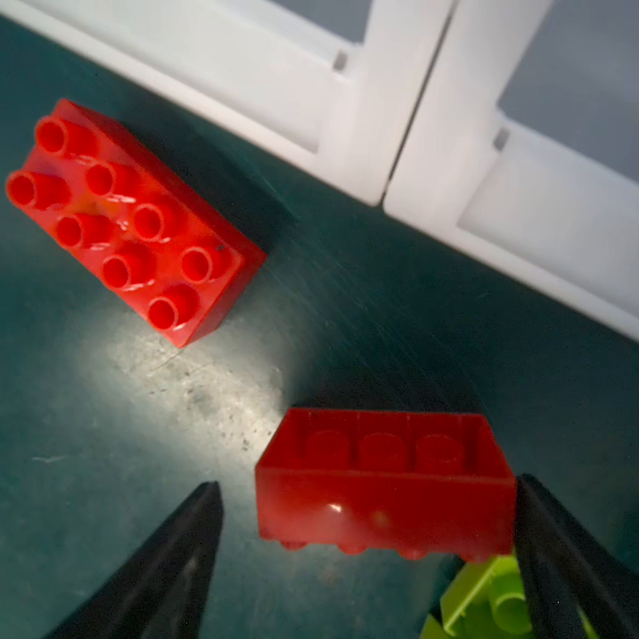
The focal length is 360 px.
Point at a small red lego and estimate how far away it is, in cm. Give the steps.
Pixel: (406, 482)
Edge pixels: (256, 480), (516, 489)
Span in pixels = sqrt((516 - 256)^2 + (489 - 480)^2) = 260 px
Physical span ≈ 6.1 cm
Depth = focal length * physical span / span in pixels = 360 * 6.1 / 260 = 8.4 cm
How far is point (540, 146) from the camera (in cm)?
6.3
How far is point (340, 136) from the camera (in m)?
0.076
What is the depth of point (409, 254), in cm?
11.0
